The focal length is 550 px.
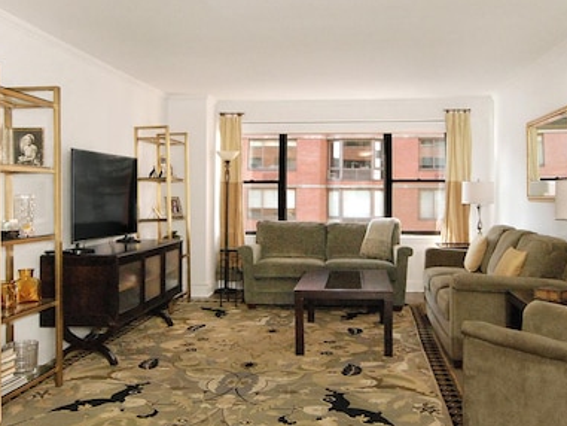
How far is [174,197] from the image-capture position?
678cm

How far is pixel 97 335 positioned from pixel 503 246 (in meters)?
3.53

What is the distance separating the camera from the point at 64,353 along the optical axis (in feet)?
14.4

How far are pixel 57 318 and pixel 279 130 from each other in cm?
431

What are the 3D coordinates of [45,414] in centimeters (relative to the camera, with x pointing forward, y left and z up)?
(319, 138, -117)

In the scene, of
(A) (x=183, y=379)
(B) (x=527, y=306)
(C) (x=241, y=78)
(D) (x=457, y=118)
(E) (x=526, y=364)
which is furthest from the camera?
(D) (x=457, y=118)

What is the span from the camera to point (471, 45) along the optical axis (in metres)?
4.51

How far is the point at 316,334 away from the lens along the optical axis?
4981 mm

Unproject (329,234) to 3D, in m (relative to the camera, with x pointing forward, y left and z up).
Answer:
(6.75, -0.57, -0.27)

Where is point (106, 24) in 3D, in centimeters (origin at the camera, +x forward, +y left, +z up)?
(401, 129, 137)

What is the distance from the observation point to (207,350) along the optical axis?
14.7 ft

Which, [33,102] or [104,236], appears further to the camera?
[104,236]

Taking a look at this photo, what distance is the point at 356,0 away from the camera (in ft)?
11.4

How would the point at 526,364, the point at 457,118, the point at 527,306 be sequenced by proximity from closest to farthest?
the point at 526,364 < the point at 527,306 < the point at 457,118

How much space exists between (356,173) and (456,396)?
4.43m

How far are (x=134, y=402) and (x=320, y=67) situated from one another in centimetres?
343

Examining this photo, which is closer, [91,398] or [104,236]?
[91,398]

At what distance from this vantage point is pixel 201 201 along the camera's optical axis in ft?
22.6

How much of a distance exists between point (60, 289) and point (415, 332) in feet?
10.1

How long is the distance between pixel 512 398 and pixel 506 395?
0.03 m

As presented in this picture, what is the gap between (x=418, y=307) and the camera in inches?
240

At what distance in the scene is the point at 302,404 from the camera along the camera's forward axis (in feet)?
10.9

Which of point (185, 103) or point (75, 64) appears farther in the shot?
point (185, 103)
